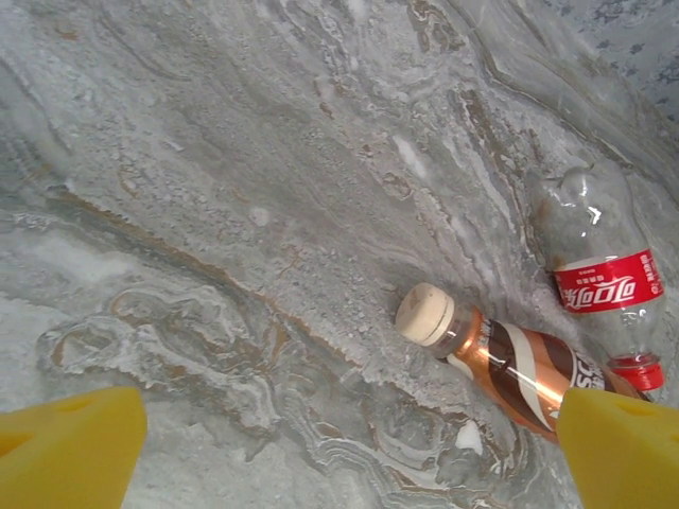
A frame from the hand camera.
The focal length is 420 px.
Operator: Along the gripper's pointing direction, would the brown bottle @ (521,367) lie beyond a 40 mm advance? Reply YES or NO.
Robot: YES
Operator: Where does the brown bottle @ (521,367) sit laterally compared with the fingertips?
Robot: Right 90 mm
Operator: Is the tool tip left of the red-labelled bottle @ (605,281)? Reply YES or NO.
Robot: YES
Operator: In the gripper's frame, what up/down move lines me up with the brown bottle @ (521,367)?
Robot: Down 75 mm
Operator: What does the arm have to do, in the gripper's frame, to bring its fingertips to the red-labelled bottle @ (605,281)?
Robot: Right 168 mm, down 61 mm, forward 170 mm
